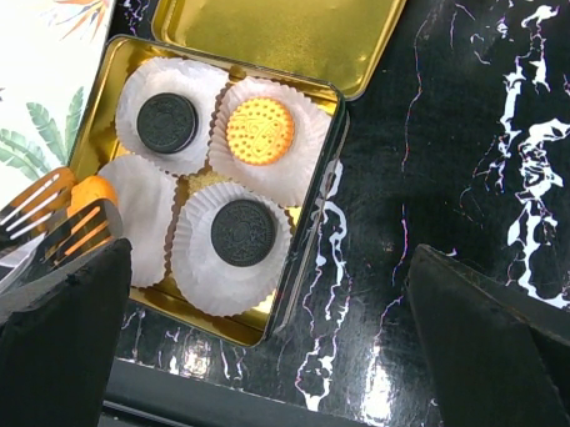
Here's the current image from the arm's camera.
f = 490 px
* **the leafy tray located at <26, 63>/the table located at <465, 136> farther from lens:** leafy tray
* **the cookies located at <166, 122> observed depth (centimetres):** 36
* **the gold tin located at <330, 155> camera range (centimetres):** 30
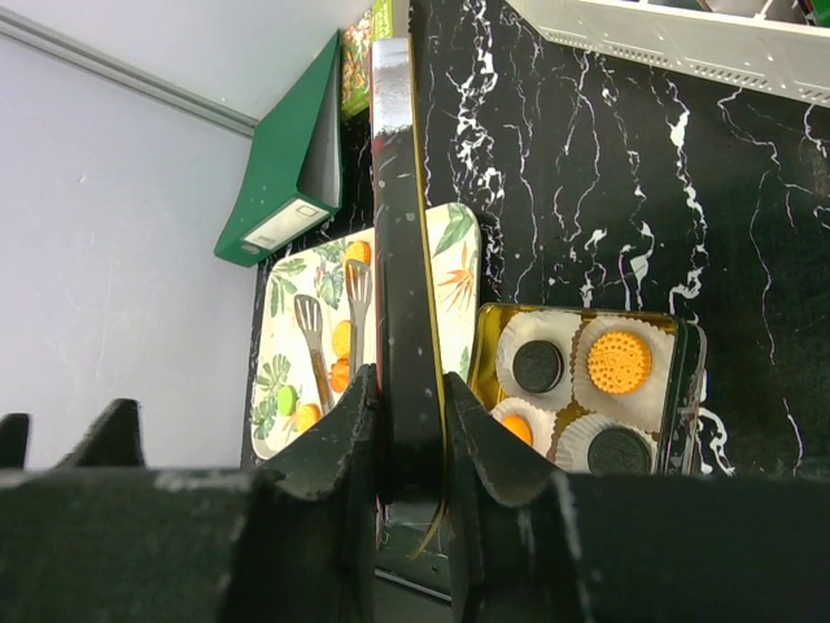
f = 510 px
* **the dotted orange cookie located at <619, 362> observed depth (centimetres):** 38
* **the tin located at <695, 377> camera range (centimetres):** 34
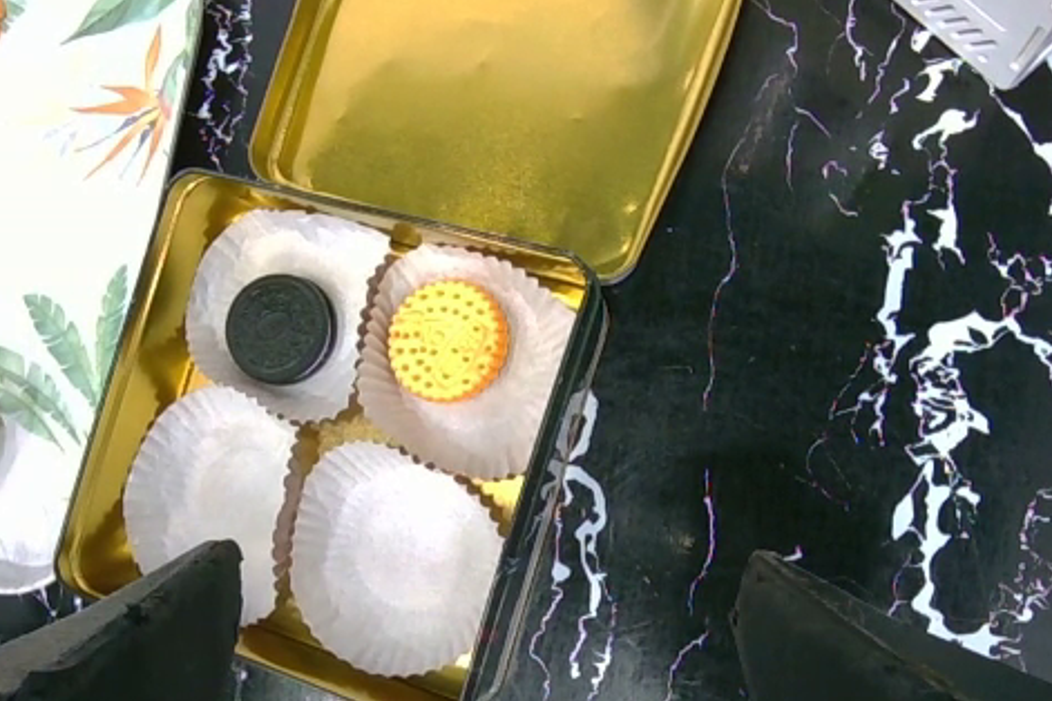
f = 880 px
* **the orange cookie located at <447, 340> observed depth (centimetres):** 34
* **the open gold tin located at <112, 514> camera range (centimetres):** 35
